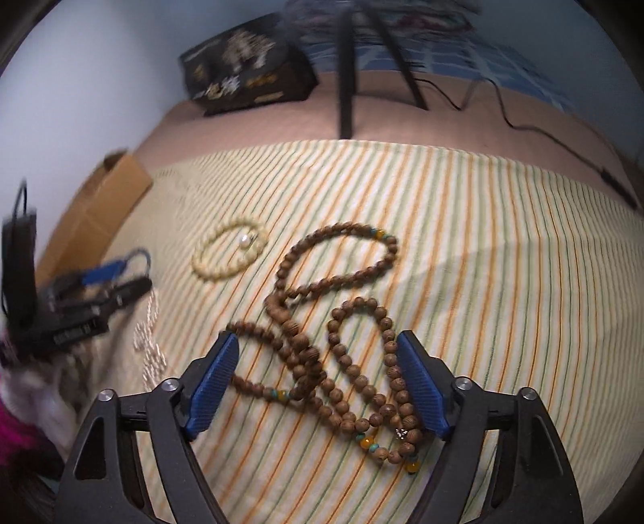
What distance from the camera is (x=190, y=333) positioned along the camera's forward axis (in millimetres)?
147

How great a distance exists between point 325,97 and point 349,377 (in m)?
0.344

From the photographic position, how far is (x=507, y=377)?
0.087m

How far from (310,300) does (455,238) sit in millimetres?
94

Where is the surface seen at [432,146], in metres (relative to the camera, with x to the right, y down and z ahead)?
(0.100, -0.105, 0.179)

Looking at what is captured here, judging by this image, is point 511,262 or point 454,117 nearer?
point 511,262

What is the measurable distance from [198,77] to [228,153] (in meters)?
0.230

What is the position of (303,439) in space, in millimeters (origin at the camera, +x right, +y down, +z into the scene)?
(-7, 84, 101)

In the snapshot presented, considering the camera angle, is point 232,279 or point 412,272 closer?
point 412,272

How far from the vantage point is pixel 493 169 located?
5.97 inches

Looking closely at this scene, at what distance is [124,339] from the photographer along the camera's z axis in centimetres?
15.9

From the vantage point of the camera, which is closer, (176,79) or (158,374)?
(158,374)

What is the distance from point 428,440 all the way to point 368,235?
120 millimetres

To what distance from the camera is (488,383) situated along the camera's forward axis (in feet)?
0.295

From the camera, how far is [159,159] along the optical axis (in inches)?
13.23

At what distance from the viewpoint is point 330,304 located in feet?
0.435

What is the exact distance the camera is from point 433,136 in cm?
19.3
